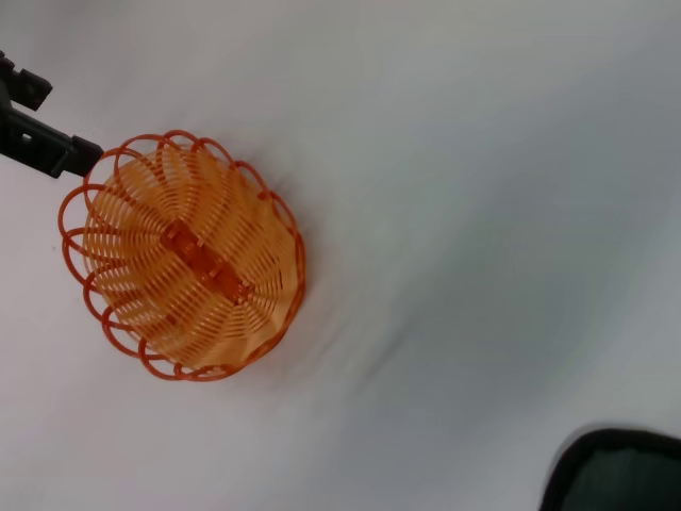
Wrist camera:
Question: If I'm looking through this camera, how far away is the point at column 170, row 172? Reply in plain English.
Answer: It's roughly 12.8 inches from the lens.

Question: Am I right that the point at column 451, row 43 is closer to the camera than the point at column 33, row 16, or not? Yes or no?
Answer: yes

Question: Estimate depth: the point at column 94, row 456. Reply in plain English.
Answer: About 14.0 inches.

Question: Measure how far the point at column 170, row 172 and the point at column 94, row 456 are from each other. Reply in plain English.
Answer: 6.2 inches

